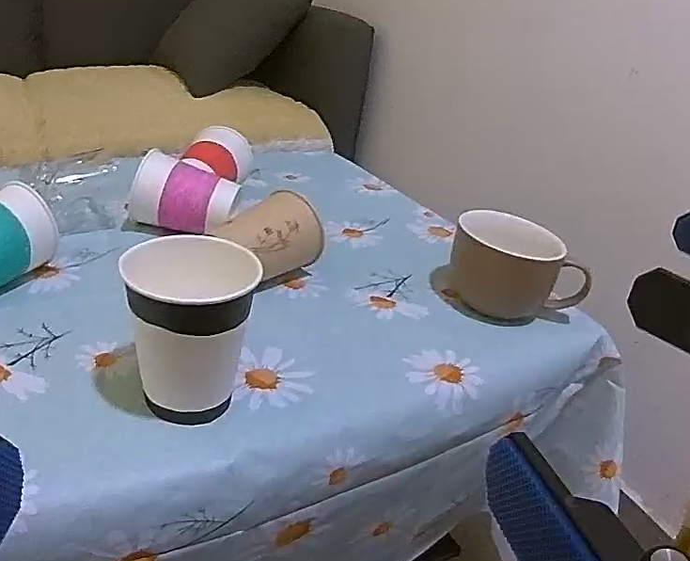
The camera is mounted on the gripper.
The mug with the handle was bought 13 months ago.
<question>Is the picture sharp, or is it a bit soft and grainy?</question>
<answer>It is a bit soft and grainy, though the main objects are still easy to make out.</answer>
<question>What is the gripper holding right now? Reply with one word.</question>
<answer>Nothing</answer>
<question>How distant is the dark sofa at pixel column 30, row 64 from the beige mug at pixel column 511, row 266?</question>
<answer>131.3 centimeters.</answer>
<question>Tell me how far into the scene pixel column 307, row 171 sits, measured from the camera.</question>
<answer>76.3 centimeters.</answer>
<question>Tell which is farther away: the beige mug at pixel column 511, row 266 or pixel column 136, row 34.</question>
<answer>Pixel column 136, row 34.</answer>
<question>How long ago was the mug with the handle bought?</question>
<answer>It was bought 13 months ago.</answer>
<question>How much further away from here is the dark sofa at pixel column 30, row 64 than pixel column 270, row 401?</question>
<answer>87.9 centimeters.</answer>
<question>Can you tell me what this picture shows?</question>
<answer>Several paper cups, some standing and some tipped over, share a blue daisy-patterned tablecloth with a brown mug, with a dark sofa behind the table and parts of a gripper at the edges.</answer>
